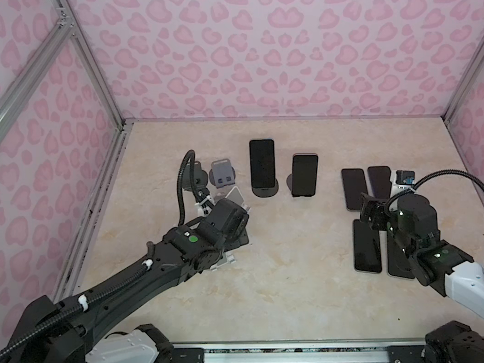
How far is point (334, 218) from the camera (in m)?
0.990
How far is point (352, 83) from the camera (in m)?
1.159
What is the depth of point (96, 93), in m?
1.117
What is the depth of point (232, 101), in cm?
120.5
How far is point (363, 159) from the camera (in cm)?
112.0
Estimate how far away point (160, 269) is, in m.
0.521
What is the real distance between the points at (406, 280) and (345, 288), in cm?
15.7
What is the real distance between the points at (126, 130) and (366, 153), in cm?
83.9
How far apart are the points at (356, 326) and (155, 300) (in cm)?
48.6
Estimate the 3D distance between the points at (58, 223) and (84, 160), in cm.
20.9
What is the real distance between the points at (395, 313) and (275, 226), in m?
0.365
